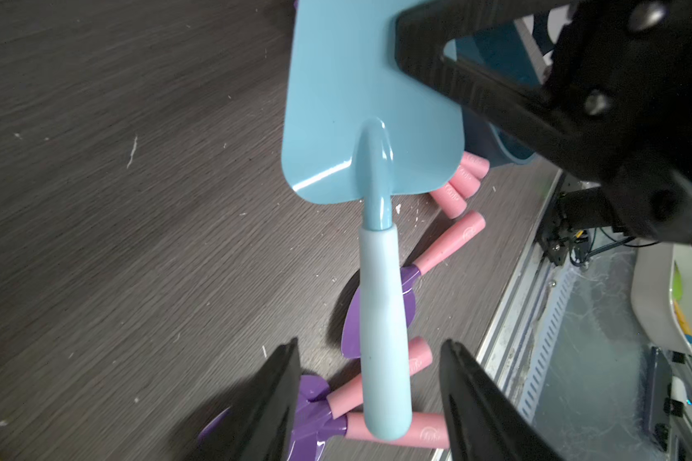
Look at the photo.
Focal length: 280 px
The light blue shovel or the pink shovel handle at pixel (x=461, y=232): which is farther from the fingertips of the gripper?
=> The pink shovel handle.
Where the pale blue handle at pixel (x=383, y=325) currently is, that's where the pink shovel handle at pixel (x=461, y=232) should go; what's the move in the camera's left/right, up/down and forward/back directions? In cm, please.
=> 10.3 cm to the left, 1.3 cm down, 21.1 cm back.
